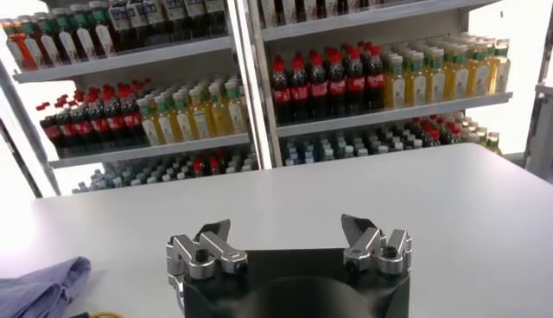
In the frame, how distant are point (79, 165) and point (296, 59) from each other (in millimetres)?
1031

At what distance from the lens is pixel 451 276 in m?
0.304

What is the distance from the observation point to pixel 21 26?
42.63 inches

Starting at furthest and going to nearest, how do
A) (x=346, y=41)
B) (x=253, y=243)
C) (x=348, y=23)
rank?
(x=346, y=41) > (x=348, y=23) > (x=253, y=243)

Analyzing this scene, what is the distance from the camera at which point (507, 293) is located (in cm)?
27.7

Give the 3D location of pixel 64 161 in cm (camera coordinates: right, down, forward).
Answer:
(-92.3, -0.6, 121.7)

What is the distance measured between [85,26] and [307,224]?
116.8 cm

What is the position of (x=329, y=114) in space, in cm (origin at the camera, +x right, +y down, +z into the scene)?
(19.5, -18.8, 112.4)

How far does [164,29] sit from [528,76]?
1.393 meters

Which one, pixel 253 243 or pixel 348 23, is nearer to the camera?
pixel 253 243

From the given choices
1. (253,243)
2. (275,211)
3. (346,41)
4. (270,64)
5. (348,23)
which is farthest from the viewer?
(346,41)

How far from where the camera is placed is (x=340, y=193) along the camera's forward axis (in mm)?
485

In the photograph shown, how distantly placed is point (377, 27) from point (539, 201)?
3.743 feet

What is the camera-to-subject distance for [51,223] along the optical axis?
548 millimetres

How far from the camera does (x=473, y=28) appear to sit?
1.268 m

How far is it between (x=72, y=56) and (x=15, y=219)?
2.561 feet

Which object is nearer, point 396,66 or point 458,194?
point 458,194

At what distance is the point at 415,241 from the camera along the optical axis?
35.8 centimetres

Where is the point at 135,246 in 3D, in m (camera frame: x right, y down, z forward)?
(-0.223, 0.130, 0.440)

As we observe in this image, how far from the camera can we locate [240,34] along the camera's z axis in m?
0.904

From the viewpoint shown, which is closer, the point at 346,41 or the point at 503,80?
the point at 503,80

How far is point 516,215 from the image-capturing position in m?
0.371

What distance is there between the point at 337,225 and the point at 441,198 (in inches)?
6.60
